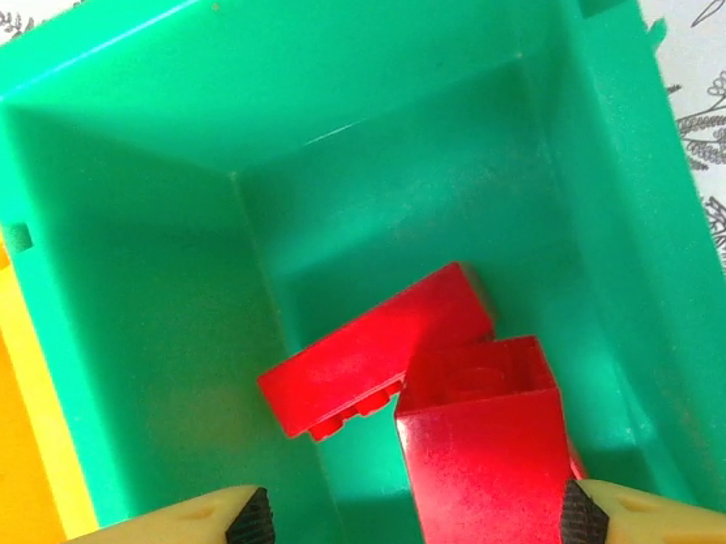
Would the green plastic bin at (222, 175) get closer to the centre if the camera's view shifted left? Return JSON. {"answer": "yes"}
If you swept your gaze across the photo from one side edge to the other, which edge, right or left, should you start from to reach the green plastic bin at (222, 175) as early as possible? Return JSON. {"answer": "left"}
